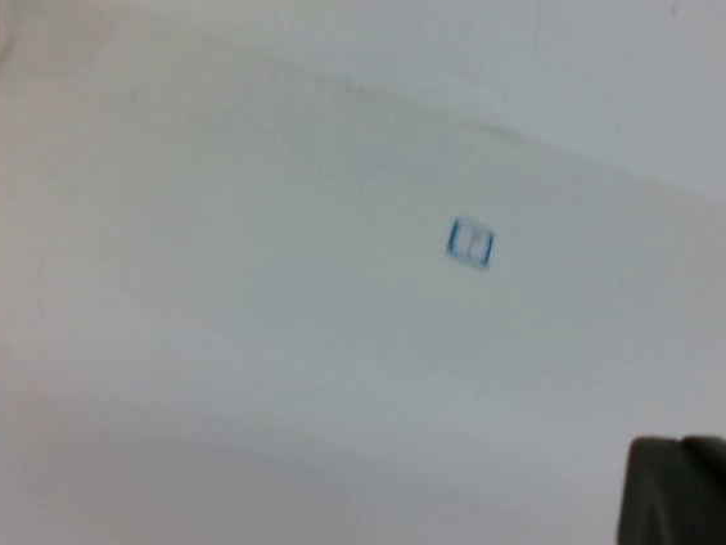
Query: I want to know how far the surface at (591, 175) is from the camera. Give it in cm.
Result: 60.3
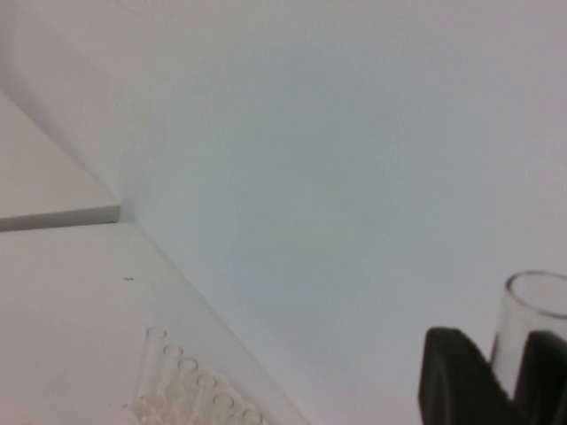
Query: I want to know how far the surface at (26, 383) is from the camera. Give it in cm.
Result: 56.4
